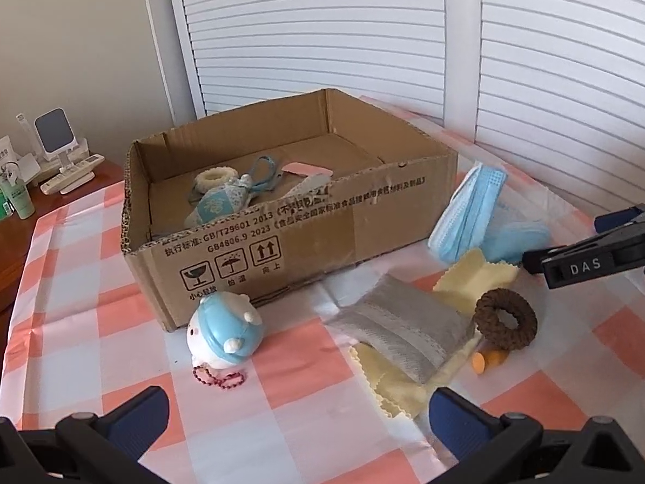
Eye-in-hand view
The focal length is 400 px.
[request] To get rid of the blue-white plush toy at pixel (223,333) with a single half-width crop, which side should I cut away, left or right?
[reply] left
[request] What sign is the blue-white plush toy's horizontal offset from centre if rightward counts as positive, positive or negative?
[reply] negative
